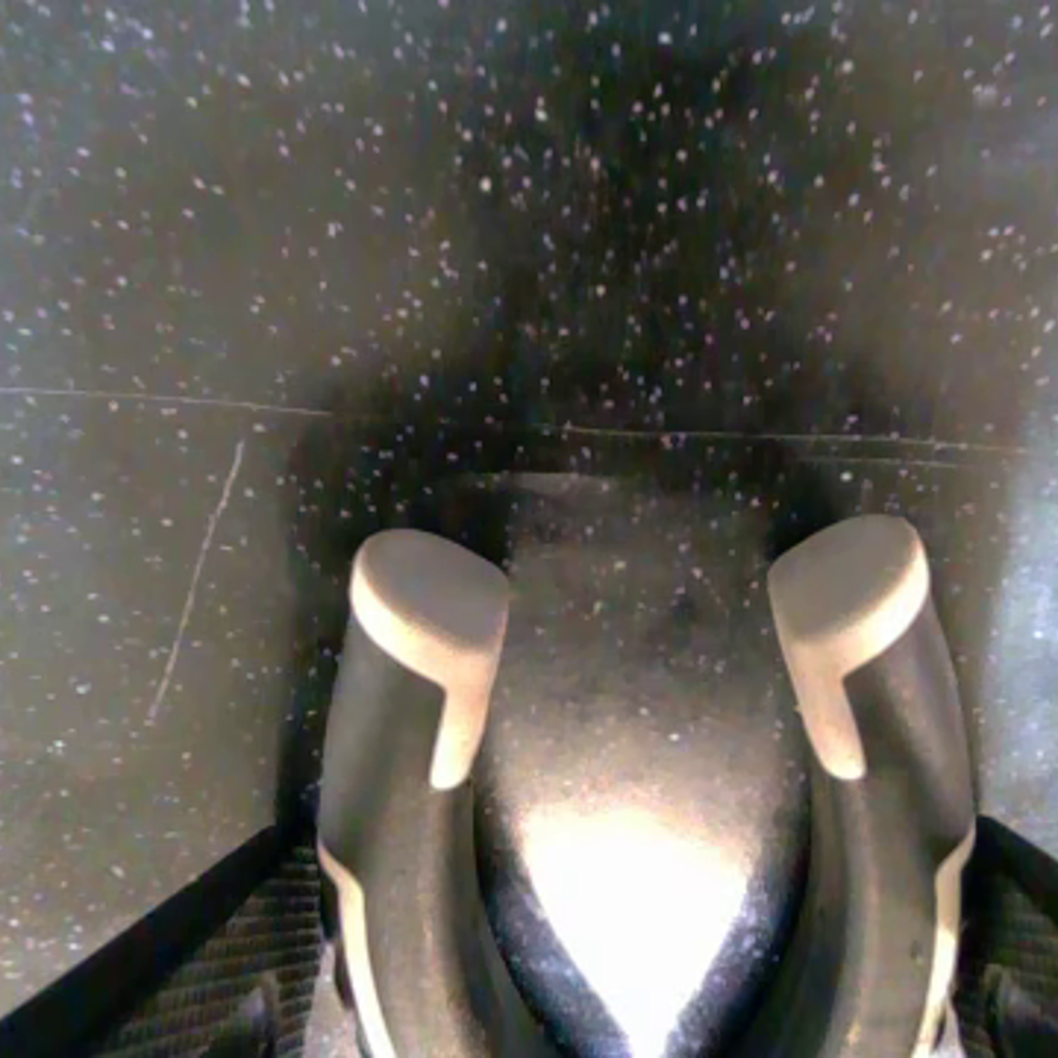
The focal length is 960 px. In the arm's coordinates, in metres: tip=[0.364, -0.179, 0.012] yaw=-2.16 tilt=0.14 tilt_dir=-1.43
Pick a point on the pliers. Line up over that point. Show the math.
Pliers: pixel (421, 677)
Where the gripper would land: (607, 878)
Error right in the picture ≈ -0.014 m
Error up in the picture ≈ 0.030 m
Picture right, in the arm's axes = (cos(yaw), sin(yaw)) = (cos(-2.16), sin(-2.16)) = (-0.556, -0.831)
Picture up, in the arm's axes = (-sin(yaw), cos(yaw)) = (0.831, -0.556)
Move = error right × picture right + error up × picture up = -0.014 × (-0.556, -0.831) + 0.030 × (0.831, -0.556) = (0.033, -0.005) m
Target = tip + move = (0.364, -0.179) + (0.033, -0.005) = (0.397, -0.184) m
Length of the move = √(0.033² + (-0.005)²) = 0.033 m
Already lined up (within 0.02 m)? 0.033 ≥ 0.02, so no
